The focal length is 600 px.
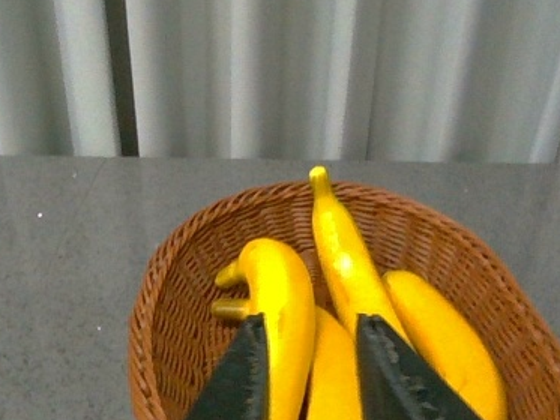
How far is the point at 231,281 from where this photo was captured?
0.455m

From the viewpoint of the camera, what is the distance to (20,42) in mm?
654

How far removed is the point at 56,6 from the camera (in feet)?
2.115

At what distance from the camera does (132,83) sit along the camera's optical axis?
682 millimetres

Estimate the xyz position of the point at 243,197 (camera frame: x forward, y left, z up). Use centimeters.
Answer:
(49.4, 3.0, 1.1)

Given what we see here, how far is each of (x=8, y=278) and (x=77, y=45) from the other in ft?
0.951

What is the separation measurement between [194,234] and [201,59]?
0.975 feet

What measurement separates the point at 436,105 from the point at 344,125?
112 millimetres

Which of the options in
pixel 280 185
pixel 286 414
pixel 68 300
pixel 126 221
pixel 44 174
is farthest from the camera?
pixel 44 174

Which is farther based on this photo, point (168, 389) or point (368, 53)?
point (368, 53)

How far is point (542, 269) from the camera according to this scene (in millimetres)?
545

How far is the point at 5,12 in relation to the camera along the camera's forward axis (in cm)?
63.2

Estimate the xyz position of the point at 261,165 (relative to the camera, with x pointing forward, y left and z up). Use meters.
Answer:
(0.697, 0.022, 0.052)

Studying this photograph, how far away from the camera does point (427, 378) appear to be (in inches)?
3.17

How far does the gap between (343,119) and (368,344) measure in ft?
2.075

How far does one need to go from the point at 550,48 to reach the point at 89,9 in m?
0.512

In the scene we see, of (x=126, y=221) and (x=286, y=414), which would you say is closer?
(x=286, y=414)

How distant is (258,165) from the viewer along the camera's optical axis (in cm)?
69.7

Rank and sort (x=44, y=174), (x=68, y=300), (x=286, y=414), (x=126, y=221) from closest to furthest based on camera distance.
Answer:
1. (x=286, y=414)
2. (x=68, y=300)
3. (x=126, y=221)
4. (x=44, y=174)

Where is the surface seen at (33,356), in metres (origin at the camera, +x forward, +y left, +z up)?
(0.419, 0.176, -0.105)

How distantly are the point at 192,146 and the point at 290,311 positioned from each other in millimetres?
405

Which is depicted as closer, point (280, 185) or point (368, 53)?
point (280, 185)

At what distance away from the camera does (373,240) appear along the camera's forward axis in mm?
507
